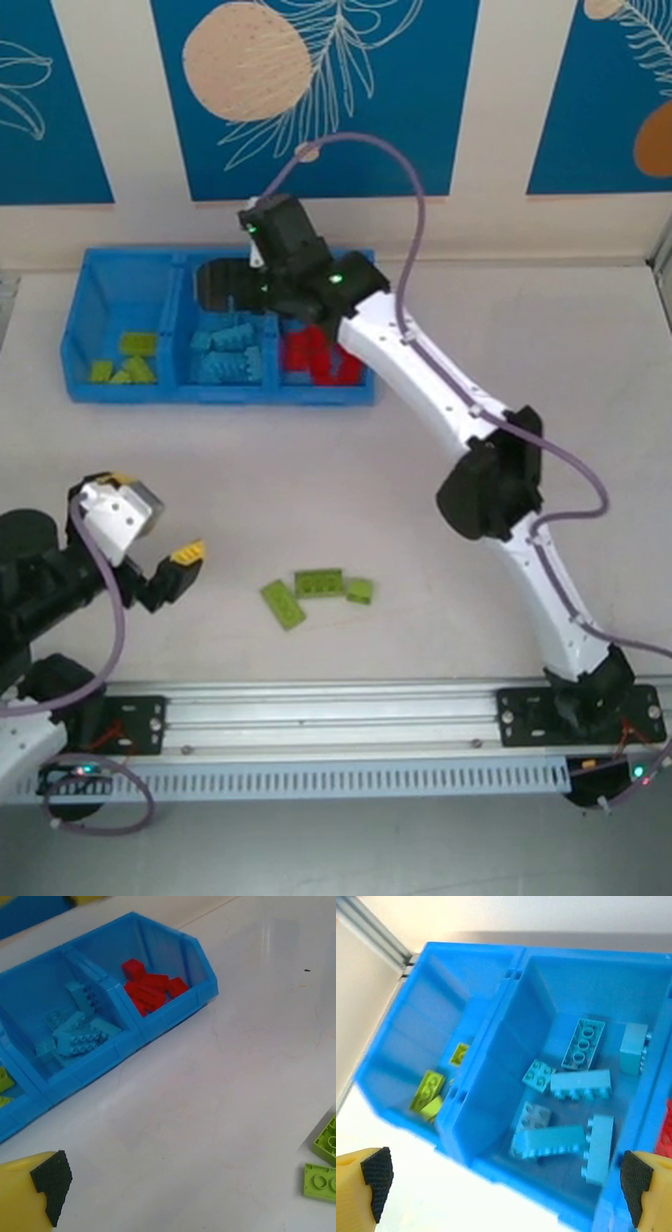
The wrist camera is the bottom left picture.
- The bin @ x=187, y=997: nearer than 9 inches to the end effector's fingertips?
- no
